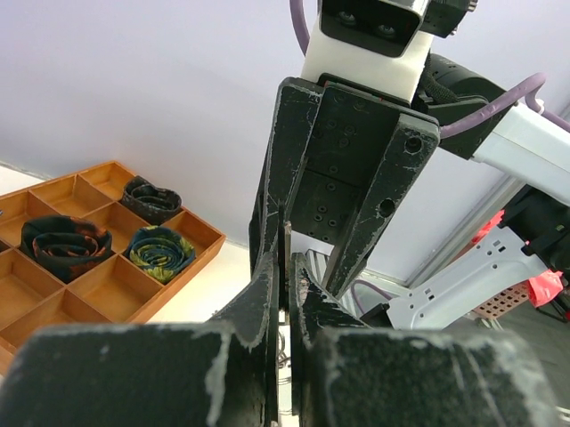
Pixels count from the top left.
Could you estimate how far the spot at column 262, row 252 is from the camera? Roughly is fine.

Roughly 0.18 m from the viewpoint.

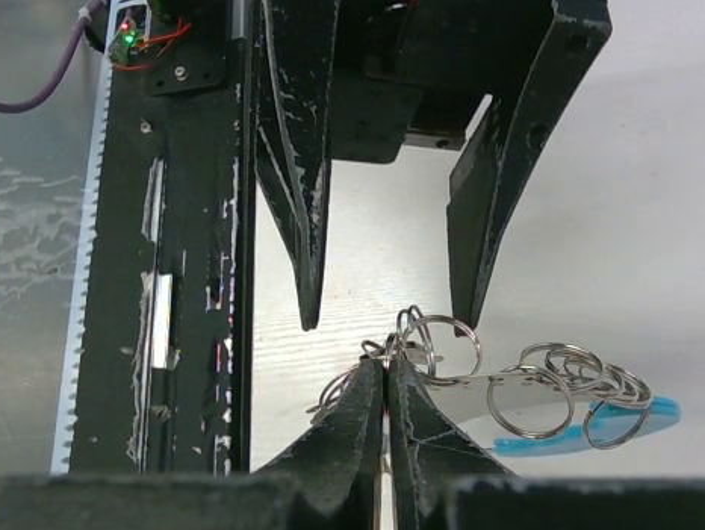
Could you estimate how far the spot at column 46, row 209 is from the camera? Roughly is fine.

Roughly 0.49 m from the viewpoint.

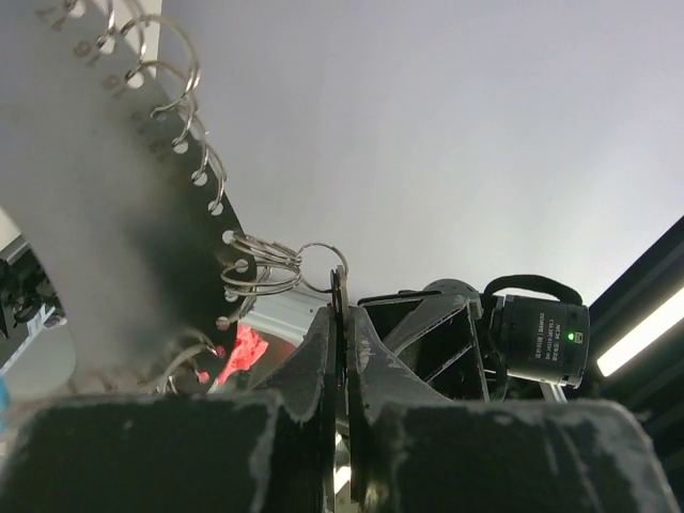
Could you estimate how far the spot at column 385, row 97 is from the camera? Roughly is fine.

Roughly 0.64 m from the viewpoint.

